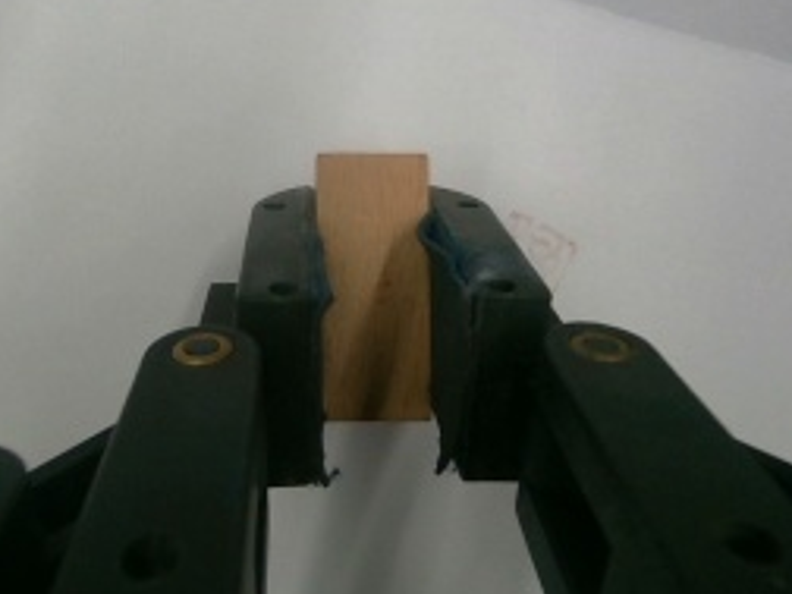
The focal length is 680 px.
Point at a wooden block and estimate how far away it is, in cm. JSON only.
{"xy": [369, 183], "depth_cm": 10.0}
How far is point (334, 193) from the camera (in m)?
0.10
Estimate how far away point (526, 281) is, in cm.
8.2
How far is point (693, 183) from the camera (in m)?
0.11
